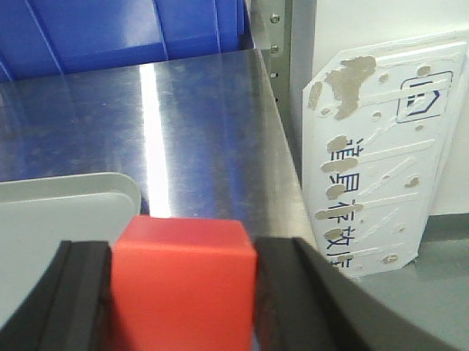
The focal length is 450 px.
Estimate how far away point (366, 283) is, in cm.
118.4
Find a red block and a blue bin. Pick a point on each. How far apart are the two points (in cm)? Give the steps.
Red block: at (184, 272), depth ≈ 10.2 cm
Blue bin: at (74, 10), depth ≈ 49.2 cm
Gap across the image ≈ 21.4 cm
Depth gap = 49.2 − 10.2 = 39.0 cm
Distance = √(gap across the image² + depth gap²) = √(21.4² + 39.0²) = 44.5 cm
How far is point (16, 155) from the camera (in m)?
0.452
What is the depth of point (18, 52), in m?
0.528
